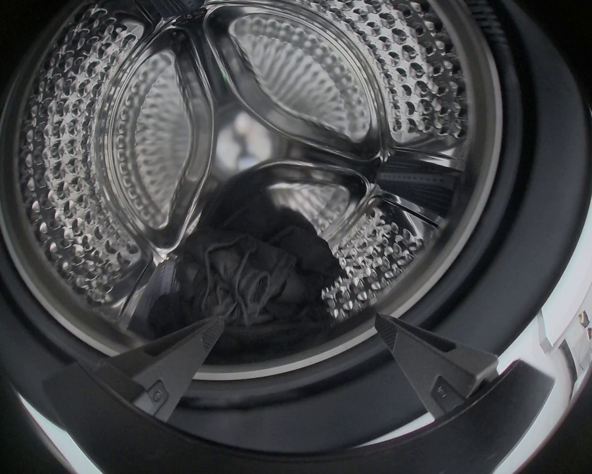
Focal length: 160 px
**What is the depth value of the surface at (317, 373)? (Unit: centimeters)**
9.4 centimeters.

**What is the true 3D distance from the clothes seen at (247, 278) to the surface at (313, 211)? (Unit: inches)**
8.1 inches.

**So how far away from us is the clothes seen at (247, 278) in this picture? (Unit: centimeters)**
15.0 centimeters.

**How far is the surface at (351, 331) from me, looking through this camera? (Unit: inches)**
4.7 inches.

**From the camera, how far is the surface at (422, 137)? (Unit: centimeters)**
18.4 centimeters.

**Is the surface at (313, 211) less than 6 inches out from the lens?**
No.

